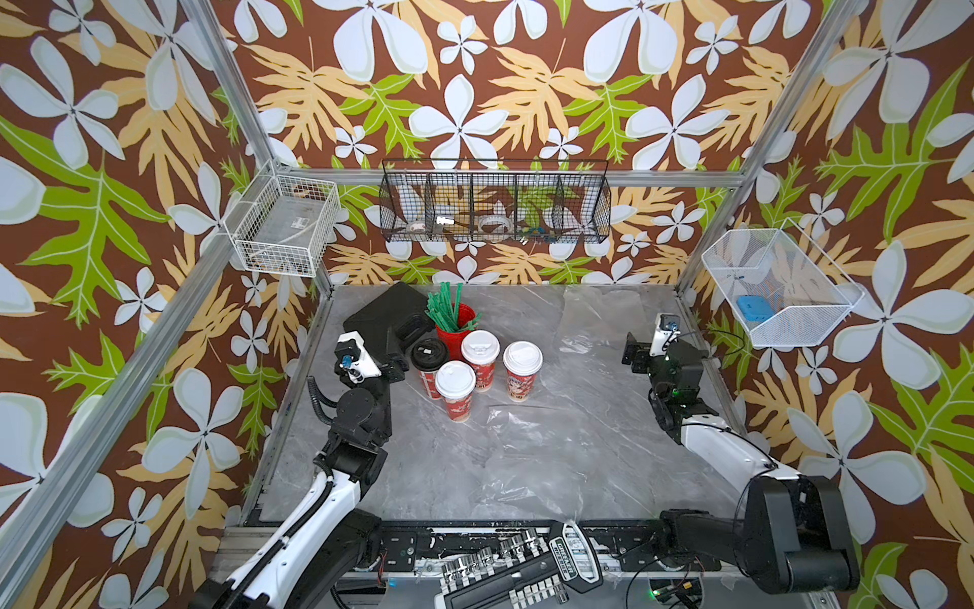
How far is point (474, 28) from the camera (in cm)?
72.1
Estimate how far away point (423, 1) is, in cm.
69.1
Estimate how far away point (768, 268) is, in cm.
88.3
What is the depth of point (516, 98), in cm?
81.7
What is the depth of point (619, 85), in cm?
80.0
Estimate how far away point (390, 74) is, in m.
0.784
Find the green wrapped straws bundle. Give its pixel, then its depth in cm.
(445, 312), 97.0 cm
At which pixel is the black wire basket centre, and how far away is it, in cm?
(523, 199), 97.7 cm
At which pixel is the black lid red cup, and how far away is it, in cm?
(427, 354), 84.9 cm
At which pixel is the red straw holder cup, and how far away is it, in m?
(465, 312), 0.988 m
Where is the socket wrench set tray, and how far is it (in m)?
(525, 571), 0.727 m
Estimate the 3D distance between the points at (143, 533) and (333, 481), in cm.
33.2
